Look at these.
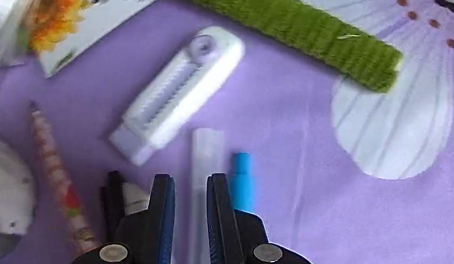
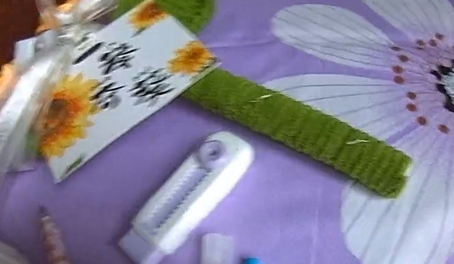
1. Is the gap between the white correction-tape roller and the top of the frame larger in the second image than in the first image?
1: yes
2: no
1: yes
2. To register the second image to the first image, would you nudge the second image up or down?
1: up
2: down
1: up
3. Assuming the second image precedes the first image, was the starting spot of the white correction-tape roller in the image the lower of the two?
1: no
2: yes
2: yes
